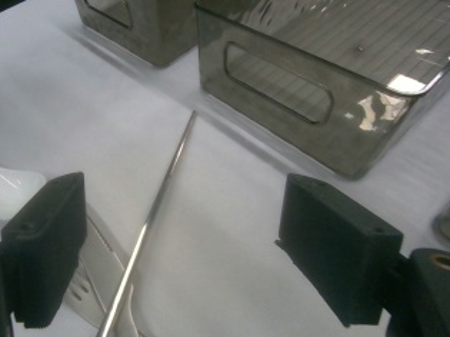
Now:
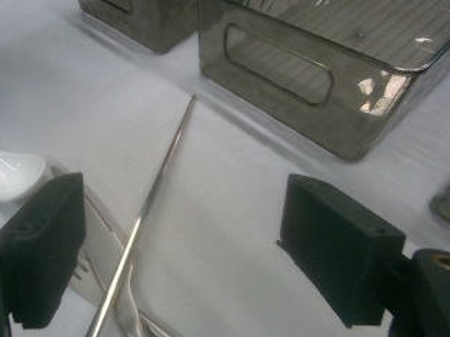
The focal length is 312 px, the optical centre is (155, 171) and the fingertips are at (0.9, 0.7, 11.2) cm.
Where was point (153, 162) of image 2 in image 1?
[154, 178]
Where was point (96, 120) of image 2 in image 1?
[97, 136]
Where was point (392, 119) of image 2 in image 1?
[393, 137]
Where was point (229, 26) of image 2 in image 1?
[228, 44]
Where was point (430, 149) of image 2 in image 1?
[432, 166]
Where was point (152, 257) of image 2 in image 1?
[153, 277]
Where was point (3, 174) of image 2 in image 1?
[4, 192]
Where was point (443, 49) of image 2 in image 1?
[445, 69]
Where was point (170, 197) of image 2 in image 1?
[171, 214]
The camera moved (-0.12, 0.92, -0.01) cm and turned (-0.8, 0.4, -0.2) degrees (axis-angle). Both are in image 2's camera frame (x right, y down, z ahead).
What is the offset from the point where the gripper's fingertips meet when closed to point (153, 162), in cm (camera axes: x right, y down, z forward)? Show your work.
In image 1: (154, 178)
Lens distortion: small
Without the rotation = (154, 178) rotated by (0.8, -0.4, 0.2) degrees = (152, 174)
Shift in y = 174 - 162 = 12 px
Pixels from centre = 174 - 171 = 3 px
Depth = (focal length * move down - pixels from centre * move ahead) / shift = (312 * 0.92 - 3 * (-0.01)) / 12 = (287.04 - (-0.03)) / 12 = 287.07 / 12 = 23.9 cm
Right of the camera = (x - centre x) * depth / focal length = (153 - 155) * 23.9 / 312 = -0.2 cm
Down from the camera = (y - centre y) * depth / focal length = (162 - 171) * 23.9 / 312 = -0.7 cm
From the fingertips = (right, down, depth) - fingertips = (-0.2, -0.7, 23.9) - (0.9, 0.7, 11.2) = (-1.1, -1.4, 12.7) cm
If I closed now, would that point be between the fingertips? no
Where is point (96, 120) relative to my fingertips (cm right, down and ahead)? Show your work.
In image 1: (97, 136)
Lens distortion: small
Without the rotation = (97, 136) rotated by (0.8, -0.4, 0.2) degrees = (95, 131)
Shift in y = 131 - 120 = 11 px
Pixels from centre = 131 - 171 = -40 px
Depth = (focal length * move down - pixels from centre * move ahead) / shift = (312 * 0.92 - (-40) * (-0.01)) / 11 = (287.04 - 0.4) / 11 = 286.64 / 11 = 26.1 cm
Right of the camera = (x - centre x) * depth / focal length = (96 - 155) * 26.1 / 312 = -4.9 cm
Down from the camera = (y - centre y) * depth / focal length = (120 - 171) * 26.1 / 312 = -4.3 cm
From the fingertips = (right, down, depth) - fingertips = (-4.9, -4.3, 26.1) - (0.9, 0.7, 11.2) = (-5.8, -5.0, 14.9) cm
If I closed now, would that point be between the fingertips? no
